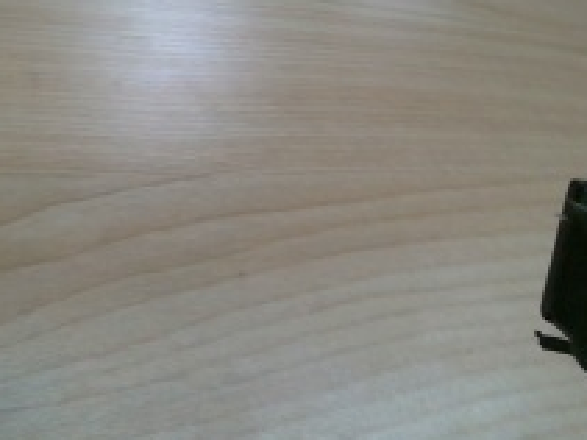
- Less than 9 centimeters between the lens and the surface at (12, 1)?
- No.
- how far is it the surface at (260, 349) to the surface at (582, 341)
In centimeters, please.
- About 6.0 centimeters apart.
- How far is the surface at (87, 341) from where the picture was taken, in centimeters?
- Around 11.6 centimeters.
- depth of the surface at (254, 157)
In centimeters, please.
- Depth: 16.4 centimeters.
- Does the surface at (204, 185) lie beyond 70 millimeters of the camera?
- Yes.
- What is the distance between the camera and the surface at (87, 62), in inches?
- About 6.5 inches.
